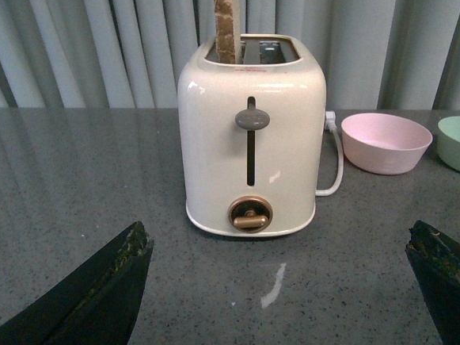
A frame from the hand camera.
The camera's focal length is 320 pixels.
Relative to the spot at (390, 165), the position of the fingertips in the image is lower.
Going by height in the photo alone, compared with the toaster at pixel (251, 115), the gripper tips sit lower.
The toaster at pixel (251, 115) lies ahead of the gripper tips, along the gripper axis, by 12.7cm.
